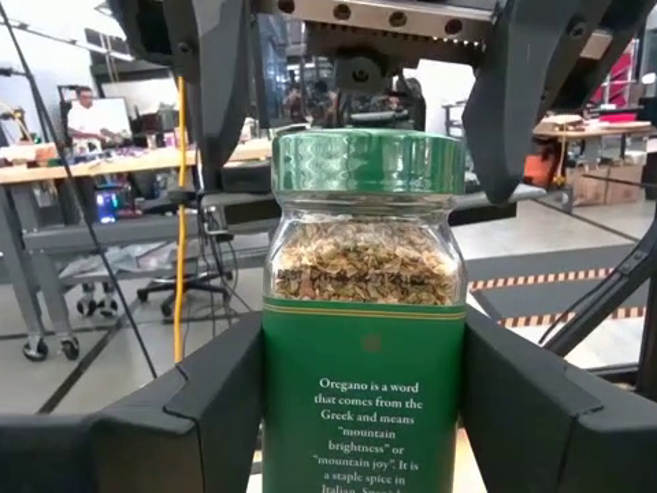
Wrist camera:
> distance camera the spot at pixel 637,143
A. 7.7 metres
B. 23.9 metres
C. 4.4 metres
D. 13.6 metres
C
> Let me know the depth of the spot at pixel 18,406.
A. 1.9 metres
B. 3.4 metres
A
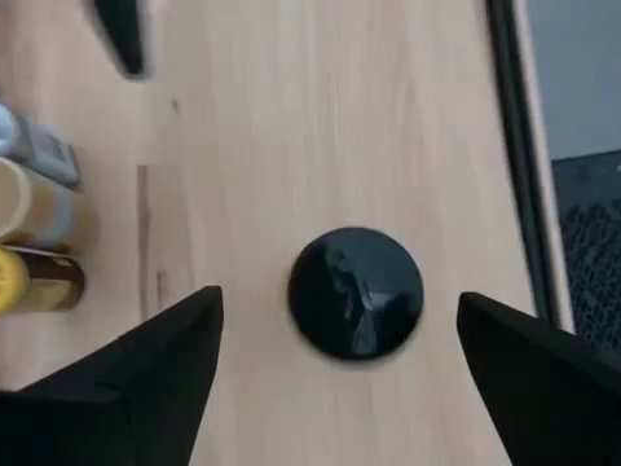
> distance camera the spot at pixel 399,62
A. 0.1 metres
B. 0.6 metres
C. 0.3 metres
C
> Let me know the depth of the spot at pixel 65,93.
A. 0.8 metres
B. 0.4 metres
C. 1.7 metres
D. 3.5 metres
B
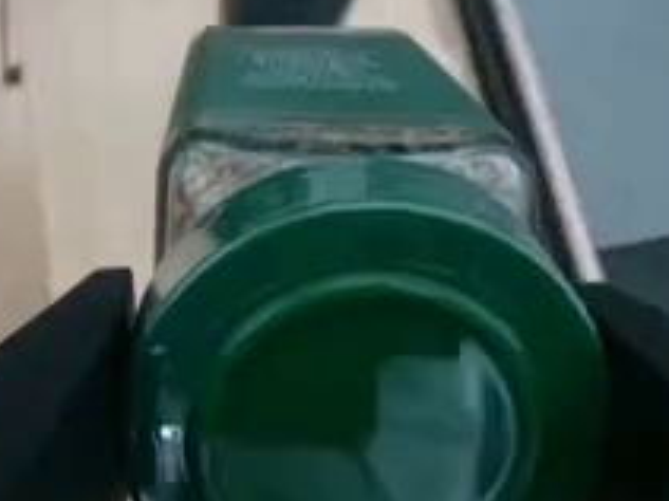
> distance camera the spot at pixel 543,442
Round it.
0.1 metres
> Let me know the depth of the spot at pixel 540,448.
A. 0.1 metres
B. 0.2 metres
A
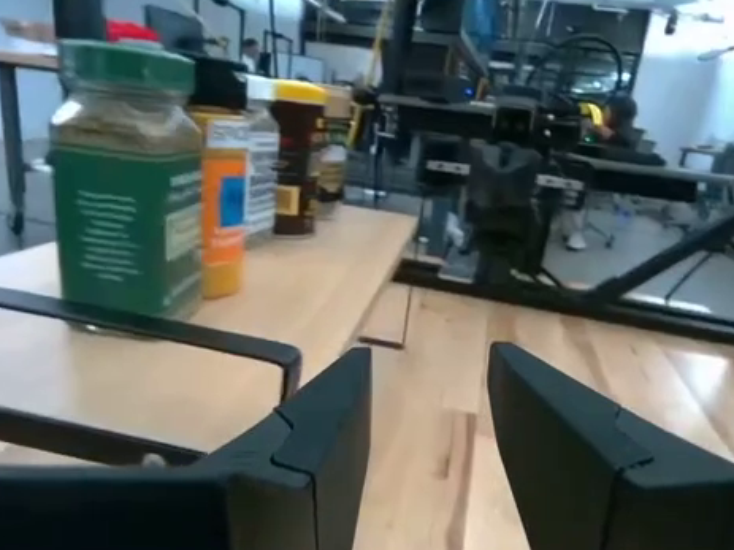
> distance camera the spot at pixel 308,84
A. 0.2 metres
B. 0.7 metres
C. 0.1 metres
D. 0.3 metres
D
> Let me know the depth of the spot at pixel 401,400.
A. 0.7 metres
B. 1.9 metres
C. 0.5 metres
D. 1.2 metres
C
